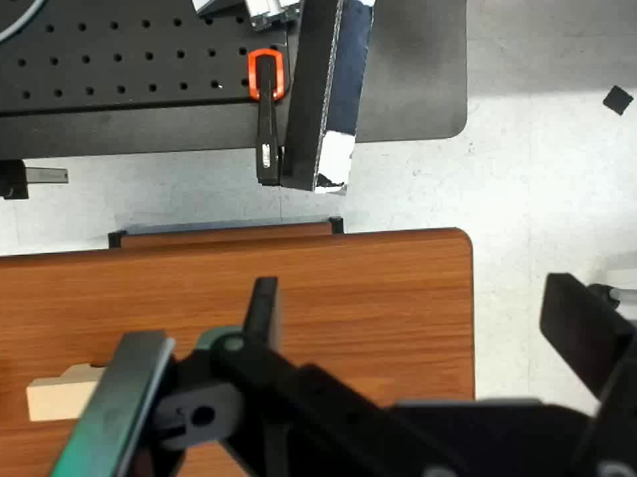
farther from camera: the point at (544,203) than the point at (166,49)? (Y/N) Y.
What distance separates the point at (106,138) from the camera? 0.427 meters.
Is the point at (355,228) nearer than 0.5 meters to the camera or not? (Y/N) N.
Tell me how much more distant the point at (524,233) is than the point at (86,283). 0.802 meters.
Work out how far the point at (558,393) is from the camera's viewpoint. 1.275 meters.
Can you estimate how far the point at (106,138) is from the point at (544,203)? 1.075 meters.
